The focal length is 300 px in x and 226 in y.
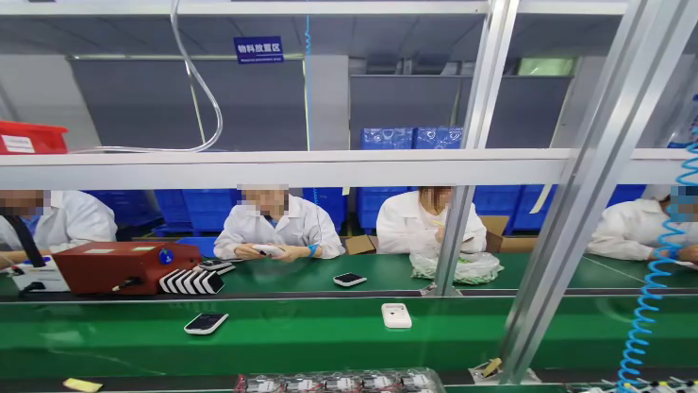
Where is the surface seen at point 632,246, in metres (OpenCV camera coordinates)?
(1.131, 0.262, 1.170)

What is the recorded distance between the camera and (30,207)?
105.5 cm

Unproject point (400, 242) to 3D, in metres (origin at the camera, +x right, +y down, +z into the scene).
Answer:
(0.212, 0.244, 1.193)

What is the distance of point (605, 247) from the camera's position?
1.202 metres

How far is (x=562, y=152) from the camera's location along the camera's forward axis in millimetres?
390

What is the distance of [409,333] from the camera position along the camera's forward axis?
85.4cm

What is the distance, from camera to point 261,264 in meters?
1.129

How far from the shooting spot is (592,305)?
4.561 feet

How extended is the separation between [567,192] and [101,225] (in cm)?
157.5

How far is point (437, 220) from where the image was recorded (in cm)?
114.9

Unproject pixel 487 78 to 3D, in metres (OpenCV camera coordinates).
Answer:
(0.259, -0.280, 0.651)

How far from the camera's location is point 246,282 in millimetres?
1004

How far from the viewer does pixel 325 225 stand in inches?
45.42
